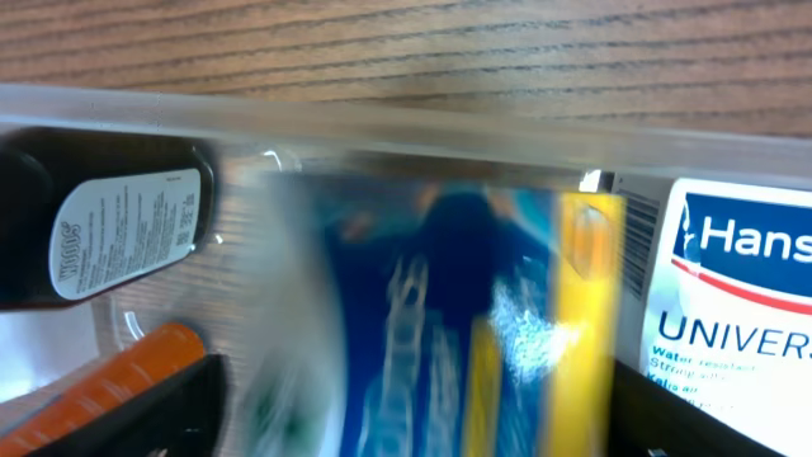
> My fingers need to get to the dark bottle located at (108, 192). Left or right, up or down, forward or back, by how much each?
0.083 m to the left; 0.032 m up; 0.036 m forward.
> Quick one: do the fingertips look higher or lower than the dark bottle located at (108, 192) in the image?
Lower.
